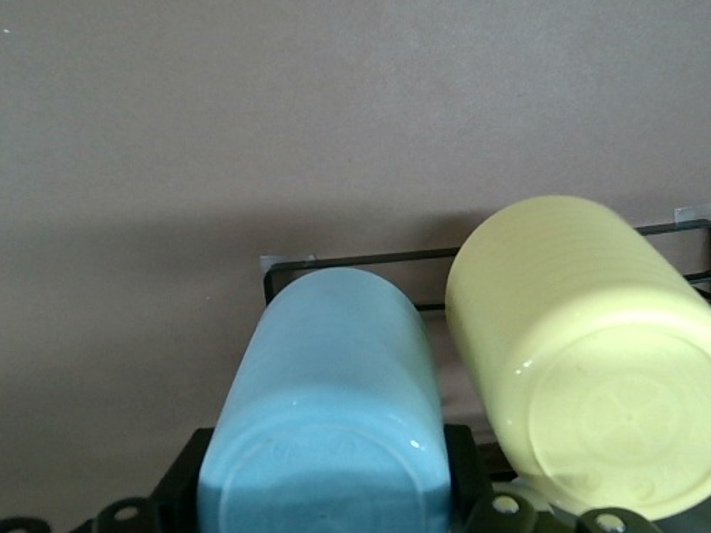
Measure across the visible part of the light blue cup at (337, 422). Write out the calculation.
Real size ≈ 5.5 cm
Opposite edges: (218, 422), (441, 422)
Size in pixels = 441 - 218 = 223 px
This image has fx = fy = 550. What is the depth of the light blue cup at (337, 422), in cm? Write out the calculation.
Distance = focal length · real size / size in pixels = 550 · 5.5 / 223 = 13.6 cm
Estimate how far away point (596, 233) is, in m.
0.160
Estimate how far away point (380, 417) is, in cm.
12.7
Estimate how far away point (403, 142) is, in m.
0.268
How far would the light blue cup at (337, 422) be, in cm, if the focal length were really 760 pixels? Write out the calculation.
Distance = focal length · real size / size in pixels = 760 · 5.5 / 223 = 18.7 cm
